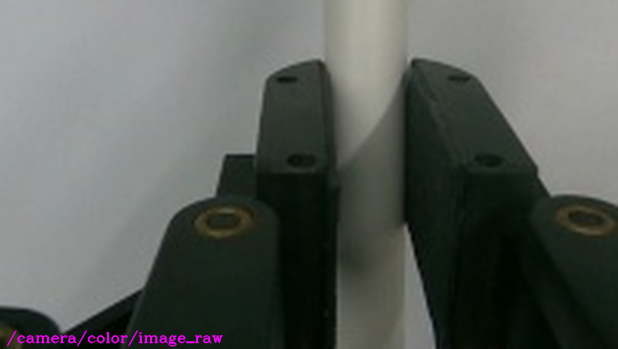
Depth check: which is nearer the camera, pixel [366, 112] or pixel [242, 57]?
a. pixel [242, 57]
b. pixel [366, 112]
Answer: b.
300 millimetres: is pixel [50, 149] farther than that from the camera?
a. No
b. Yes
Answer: a.
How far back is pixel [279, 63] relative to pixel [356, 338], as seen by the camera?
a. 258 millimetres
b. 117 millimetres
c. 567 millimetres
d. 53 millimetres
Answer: d.
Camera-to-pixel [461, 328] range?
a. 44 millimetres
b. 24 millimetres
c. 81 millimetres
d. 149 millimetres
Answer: c.
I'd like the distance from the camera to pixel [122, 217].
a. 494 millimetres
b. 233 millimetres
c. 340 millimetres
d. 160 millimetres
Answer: d.
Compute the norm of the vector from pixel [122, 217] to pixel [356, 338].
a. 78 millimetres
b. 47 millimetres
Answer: a.
